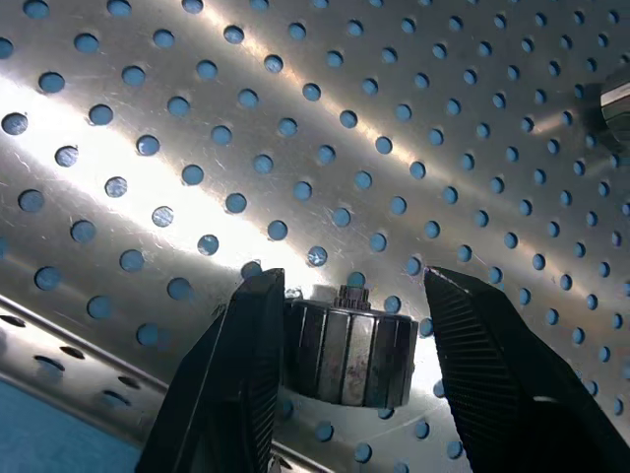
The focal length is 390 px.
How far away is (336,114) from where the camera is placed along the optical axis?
144 mm

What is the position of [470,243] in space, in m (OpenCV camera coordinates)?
(0.064, 0.003, 0.154)

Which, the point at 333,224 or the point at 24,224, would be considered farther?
the point at 333,224

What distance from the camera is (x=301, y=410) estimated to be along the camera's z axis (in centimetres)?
12.4

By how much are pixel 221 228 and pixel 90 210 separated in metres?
0.039

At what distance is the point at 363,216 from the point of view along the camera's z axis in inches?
5.59

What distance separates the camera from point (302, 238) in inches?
5.27

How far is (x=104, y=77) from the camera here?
123 mm

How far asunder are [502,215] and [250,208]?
0.105m

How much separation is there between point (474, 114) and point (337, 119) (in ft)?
0.207

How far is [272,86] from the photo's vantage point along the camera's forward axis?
0.138 m

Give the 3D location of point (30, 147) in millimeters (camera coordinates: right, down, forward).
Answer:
(-83, -26, 115)

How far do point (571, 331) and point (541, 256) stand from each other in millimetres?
34

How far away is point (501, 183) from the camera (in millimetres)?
162

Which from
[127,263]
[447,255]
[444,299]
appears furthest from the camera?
[447,255]

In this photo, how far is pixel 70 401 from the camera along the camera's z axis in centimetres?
10.8

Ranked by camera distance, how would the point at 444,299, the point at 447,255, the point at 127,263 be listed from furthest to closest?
the point at 447,255, the point at 127,263, the point at 444,299

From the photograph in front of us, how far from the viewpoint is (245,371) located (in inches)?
2.56

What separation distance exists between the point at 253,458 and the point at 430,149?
0.419ft

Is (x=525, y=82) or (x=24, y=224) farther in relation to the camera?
(x=525, y=82)

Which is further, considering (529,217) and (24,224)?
(529,217)

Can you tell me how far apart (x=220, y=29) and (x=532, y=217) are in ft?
0.477

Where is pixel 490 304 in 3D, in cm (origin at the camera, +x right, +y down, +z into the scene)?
(3.6, 1.4, 7.7)
